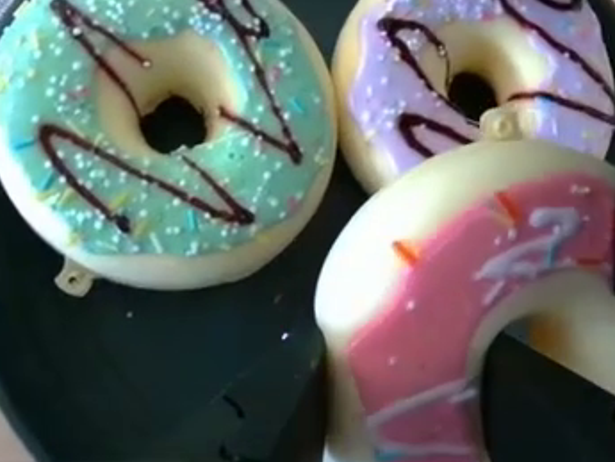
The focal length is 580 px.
Cam view up-or-down from the tool axis for the pink donut at (467, 307): up
lateral correction for the black plate at (122, 391): left
Image-frame vertical shift to point the jaws at the black plate at (122, 391): down
required lateral move for the green donut at (159, 111): left
the black plate at (122, 391) ahead of fingertips along the gripper's pointing direction (inches): 1.0
fingertip plane to the green donut at (159, 111) (inches): 2.2
Vertical gripper aim correction toward the green donut at (159, 111) (wrist cam): up
